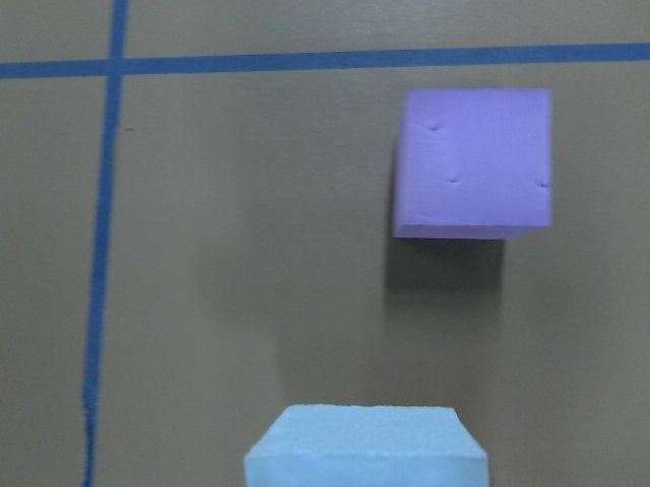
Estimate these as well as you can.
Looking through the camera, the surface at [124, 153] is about 271 mm away.
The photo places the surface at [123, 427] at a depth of 258 mm.
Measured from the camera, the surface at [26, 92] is 278 mm away.
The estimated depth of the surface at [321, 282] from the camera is 257 mm.
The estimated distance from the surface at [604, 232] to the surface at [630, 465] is 120 mm.
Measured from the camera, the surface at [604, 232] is 248 mm away.
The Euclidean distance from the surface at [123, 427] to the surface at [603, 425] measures 256 mm.
